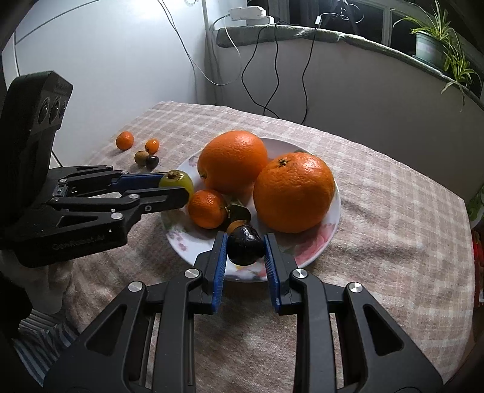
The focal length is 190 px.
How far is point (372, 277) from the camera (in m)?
0.14
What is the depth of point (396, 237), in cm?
15.8
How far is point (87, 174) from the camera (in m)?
0.13
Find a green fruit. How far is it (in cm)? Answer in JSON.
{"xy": [175, 178], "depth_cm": 15.0}
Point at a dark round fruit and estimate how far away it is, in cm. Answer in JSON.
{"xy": [152, 160], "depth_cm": 26.2}
